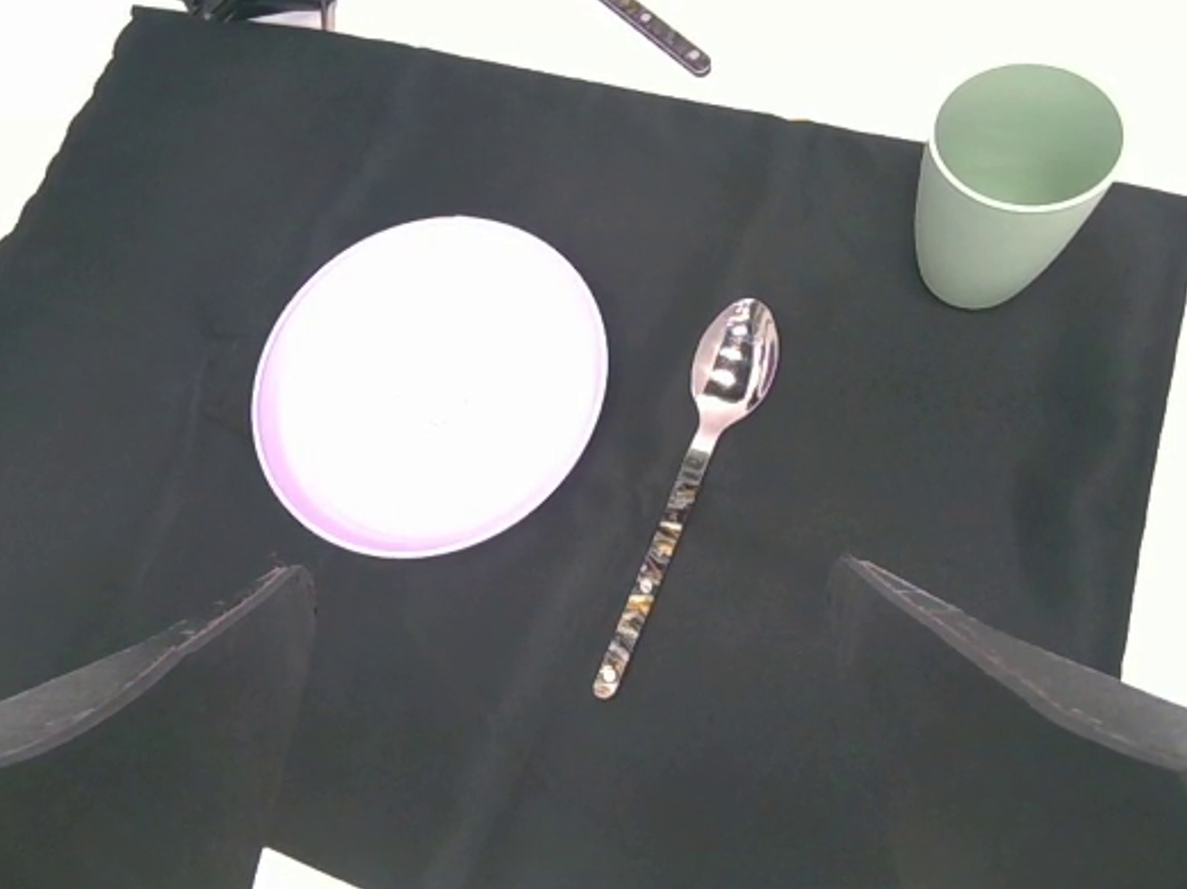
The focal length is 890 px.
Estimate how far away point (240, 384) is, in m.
0.526
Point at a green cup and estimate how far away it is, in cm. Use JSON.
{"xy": [1021, 156], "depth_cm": 41.2}
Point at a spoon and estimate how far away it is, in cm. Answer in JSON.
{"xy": [734, 368], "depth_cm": 44.6}
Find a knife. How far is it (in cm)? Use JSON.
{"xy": [677, 53], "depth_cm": 54.2}
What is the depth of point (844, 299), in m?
0.467
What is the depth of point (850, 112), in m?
0.508
